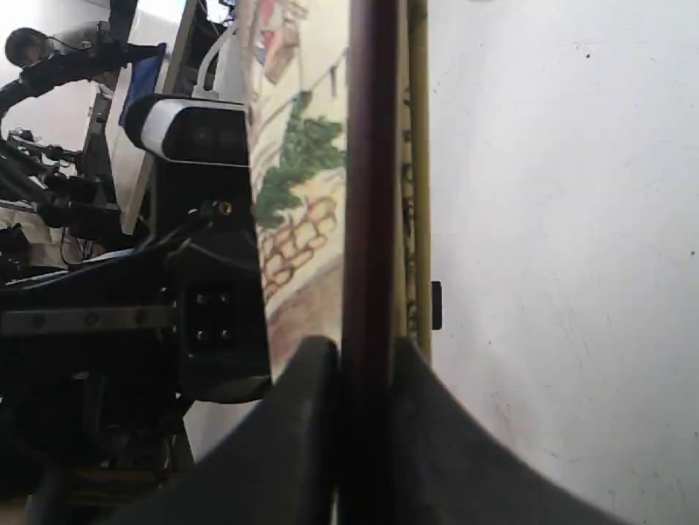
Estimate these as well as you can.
Straight-line distance, pixel (x=523, y=370) to pixel (x=295, y=390) in cm?

22.1 centimetres

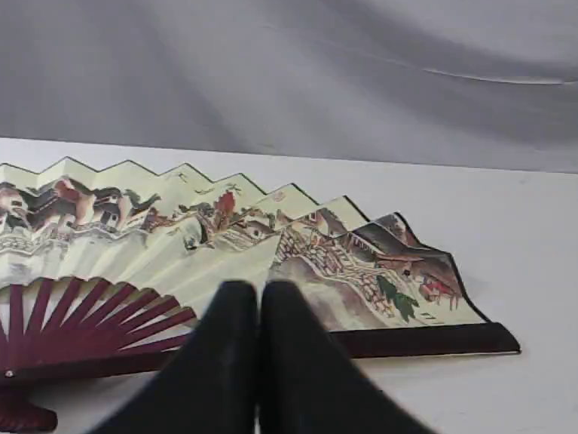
Straight-line distance, pixel (x=525, y=267) to pixel (x=344, y=8) in cm?

78.9 centimetres

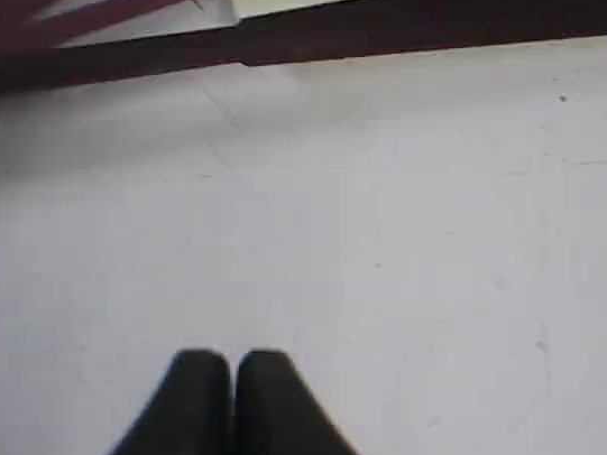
Straight-line distance, pixel (x=475, y=149) to pixel (x=235, y=206) in cm?

7.3 centimetres

